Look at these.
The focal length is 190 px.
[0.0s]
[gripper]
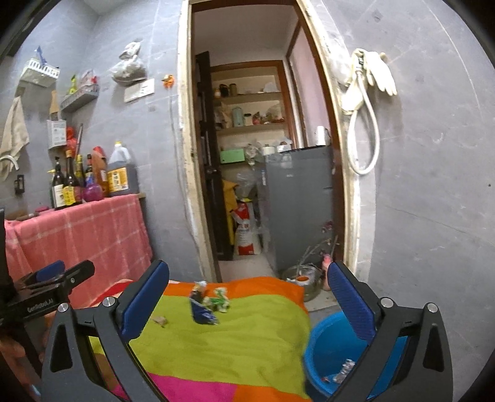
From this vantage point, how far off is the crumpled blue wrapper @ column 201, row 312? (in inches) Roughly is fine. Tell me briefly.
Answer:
Its depth is about 12 inches.
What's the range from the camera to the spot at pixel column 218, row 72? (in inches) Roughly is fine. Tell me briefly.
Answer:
Maybe 71 inches.
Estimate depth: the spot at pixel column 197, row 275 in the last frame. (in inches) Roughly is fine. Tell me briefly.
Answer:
Maybe 33 inches.
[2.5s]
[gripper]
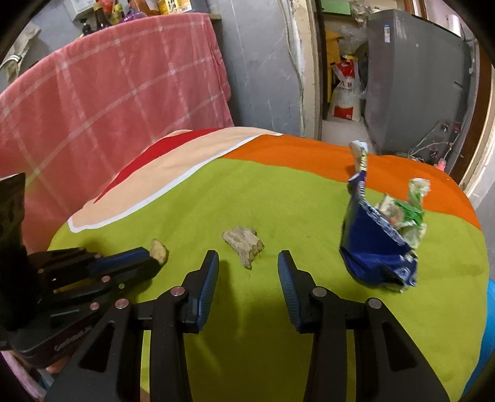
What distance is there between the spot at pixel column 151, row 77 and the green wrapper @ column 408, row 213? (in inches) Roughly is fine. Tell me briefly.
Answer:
That's roughly 16 inches.
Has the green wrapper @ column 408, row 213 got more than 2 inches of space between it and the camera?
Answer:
Yes
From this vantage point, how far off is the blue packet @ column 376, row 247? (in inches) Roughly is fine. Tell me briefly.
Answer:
3 inches from the camera.
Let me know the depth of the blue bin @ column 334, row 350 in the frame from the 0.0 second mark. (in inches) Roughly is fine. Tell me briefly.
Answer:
Around 14 inches.
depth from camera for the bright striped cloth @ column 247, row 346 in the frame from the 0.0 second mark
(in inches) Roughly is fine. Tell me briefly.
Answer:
I'd estimate 9 inches.
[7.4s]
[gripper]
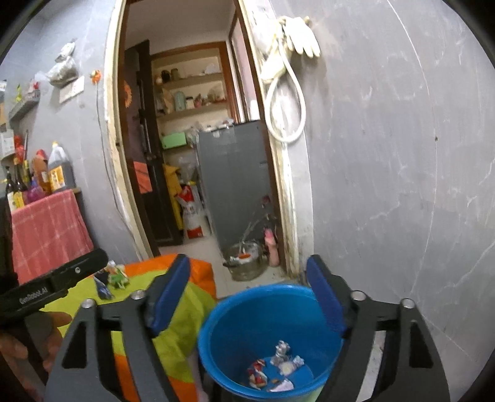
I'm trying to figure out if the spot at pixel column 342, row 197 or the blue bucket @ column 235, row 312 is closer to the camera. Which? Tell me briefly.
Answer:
Closer: the blue bucket @ column 235, row 312
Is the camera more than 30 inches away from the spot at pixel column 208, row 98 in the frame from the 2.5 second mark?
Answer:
No
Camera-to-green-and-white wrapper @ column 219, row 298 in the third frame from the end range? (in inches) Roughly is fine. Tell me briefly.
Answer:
About 13 inches from the camera.
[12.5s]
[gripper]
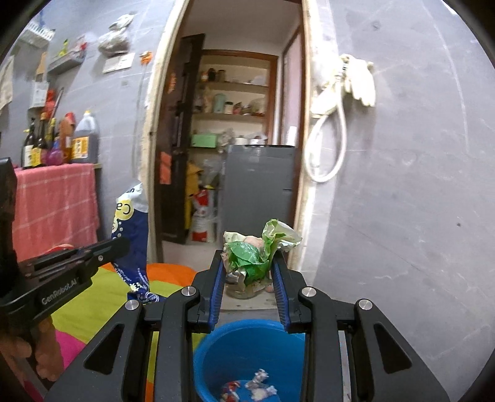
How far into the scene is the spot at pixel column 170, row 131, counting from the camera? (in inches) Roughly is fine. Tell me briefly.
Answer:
Its depth is about 56 inches.
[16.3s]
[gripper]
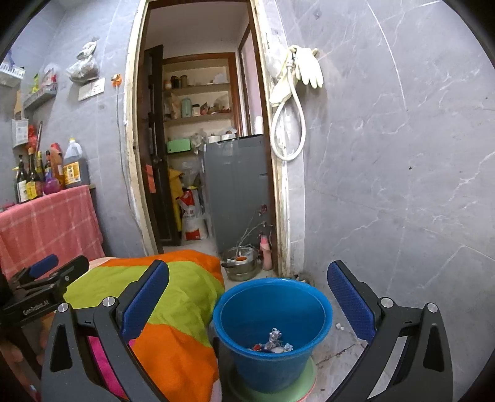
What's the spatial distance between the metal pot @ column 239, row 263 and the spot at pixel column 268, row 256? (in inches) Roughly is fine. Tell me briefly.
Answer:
Looks like 8 inches.
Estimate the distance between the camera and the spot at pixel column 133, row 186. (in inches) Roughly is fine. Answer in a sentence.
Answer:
The spot at pixel column 133, row 186 sits about 31 inches away.
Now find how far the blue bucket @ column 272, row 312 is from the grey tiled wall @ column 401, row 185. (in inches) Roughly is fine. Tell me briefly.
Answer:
They're about 21 inches apart.
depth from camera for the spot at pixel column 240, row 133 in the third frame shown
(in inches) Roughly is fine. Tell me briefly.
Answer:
It's about 44 inches away.
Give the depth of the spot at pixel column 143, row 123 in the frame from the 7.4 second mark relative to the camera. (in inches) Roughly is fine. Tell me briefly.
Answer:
53 inches, roughly.
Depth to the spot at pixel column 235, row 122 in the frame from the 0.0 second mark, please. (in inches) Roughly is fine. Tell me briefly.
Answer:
Around 77 inches.
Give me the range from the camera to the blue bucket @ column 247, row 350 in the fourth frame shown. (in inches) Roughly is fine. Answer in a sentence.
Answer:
The blue bucket @ column 247, row 350 in the fourth frame shown sits about 15 inches away.
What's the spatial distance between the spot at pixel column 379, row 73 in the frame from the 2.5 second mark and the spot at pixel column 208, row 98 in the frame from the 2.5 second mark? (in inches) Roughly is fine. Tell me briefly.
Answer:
About 37 inches apart.
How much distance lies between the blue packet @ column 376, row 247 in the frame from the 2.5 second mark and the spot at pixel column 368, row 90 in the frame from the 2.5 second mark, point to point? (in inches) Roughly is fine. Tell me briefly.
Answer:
Best guess: 53 inches.
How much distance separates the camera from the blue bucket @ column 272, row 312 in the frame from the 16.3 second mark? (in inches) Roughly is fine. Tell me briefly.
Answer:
Approximately 20 inches.
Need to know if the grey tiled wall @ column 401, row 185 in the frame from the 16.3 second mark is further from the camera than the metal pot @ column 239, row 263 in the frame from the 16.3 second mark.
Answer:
No
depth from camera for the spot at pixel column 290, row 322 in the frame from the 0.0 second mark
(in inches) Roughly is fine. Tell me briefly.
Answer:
Somewhere near 11 inches.
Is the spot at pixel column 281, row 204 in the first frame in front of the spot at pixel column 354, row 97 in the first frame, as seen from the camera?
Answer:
No
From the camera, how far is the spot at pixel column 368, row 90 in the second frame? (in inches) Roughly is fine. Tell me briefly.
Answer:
It's about 35 inches away.
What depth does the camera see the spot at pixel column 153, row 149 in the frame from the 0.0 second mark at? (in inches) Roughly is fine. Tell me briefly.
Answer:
Roughly 29 inches from the viewpoint.
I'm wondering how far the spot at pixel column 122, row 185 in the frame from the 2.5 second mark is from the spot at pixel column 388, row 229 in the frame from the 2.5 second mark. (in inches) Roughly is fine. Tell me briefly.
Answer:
Roughly 10 inches in a straight line.
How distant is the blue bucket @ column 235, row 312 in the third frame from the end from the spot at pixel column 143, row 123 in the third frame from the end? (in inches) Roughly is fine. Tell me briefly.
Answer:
roughly 63 inches
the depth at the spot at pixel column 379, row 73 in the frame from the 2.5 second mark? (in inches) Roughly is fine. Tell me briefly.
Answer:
Around 25 inches.
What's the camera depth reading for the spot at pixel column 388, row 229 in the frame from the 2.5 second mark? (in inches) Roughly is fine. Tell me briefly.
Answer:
3 inches.
